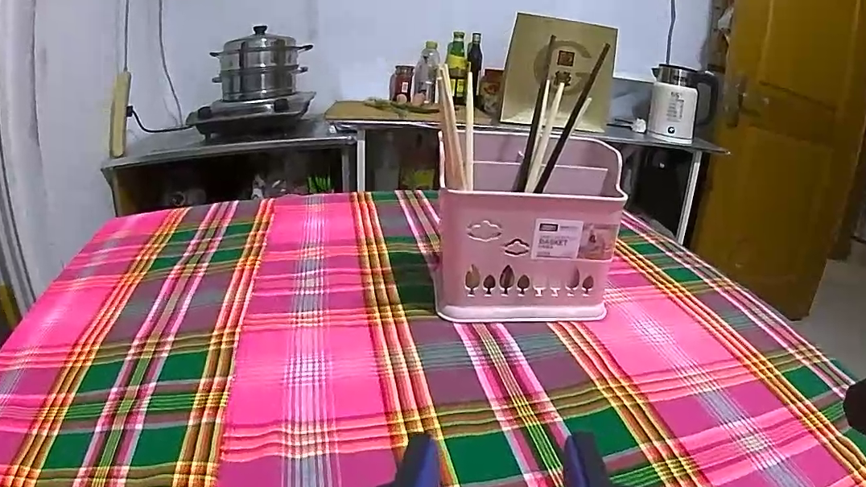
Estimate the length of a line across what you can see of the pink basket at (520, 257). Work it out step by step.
Real size ≈ 14.0 cm
Edge pixels: (440, 224), (616, 232)
Apparent size = √((616 - 440)² + (232 - 224)²) = 176 px
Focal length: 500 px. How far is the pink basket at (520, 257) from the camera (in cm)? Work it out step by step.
Depth = focal length · real size / apparent size = 500 · 14.0 / 176 = 39.8 cm
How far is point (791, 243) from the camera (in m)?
1.770
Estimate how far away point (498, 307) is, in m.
0.411
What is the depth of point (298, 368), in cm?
32.6
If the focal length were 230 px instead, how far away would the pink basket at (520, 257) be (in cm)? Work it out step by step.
Depth = focal length · real size / apparent size = 230 · 14.0 / 176 = 18.3 cm
